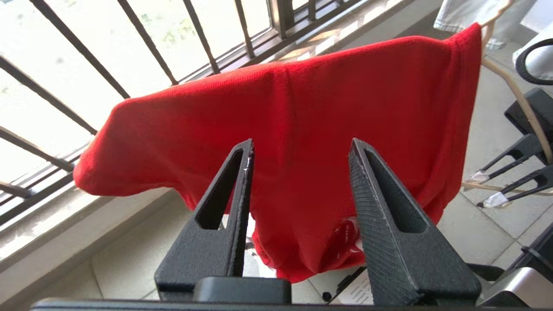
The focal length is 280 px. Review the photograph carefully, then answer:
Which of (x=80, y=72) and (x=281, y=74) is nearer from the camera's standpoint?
(x=281, y=74)

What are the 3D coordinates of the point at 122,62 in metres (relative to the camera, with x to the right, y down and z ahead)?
(-0.405, -0.257, 0.736)

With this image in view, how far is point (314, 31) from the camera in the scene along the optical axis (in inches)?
40.04

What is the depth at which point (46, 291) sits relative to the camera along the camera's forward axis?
100.7 cm

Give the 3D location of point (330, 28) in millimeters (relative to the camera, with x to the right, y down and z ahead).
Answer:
(202, -493, 1048)

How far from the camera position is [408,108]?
0.618 ft

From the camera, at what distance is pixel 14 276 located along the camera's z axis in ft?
2.810

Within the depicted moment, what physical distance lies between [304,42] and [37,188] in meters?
0.972

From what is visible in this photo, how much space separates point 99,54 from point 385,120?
0.745m

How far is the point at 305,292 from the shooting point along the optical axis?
2.957 feet

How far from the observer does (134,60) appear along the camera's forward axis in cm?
75.1

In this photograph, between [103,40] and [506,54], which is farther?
[506,54]

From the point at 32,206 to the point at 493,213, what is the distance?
57.54 inches

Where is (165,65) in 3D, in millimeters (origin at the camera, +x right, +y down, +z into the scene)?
(-301, -255, 761)

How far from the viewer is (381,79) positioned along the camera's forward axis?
0.175 metres

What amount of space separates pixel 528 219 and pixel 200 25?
3.898ft

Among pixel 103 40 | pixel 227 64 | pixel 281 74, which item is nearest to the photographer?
pixel 281 74

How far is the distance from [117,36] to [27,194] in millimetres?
525

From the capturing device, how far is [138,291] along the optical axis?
3.214 ft

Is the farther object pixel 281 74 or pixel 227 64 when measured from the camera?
pixel 227 64

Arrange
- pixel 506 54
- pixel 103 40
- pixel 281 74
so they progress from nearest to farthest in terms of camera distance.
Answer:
pixel 281 74
pixel 103 40
pixel 506 54

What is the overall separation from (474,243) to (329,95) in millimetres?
1016

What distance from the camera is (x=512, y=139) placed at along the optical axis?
1058 millimetres
